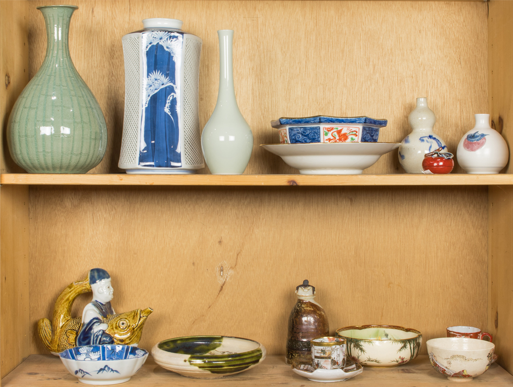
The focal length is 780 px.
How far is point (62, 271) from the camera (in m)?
1.548
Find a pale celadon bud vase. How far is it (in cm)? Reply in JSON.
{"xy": [56, 111], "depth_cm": 138.2}
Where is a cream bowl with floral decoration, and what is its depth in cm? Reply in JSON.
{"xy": [380, 344], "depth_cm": 142.6}
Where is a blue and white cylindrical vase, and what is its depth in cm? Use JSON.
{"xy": [162, 100], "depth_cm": 142.1}
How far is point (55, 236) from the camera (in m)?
1.546
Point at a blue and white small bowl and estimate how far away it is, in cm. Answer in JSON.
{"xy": [328, 129], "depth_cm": 138.7}
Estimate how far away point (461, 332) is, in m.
1.501
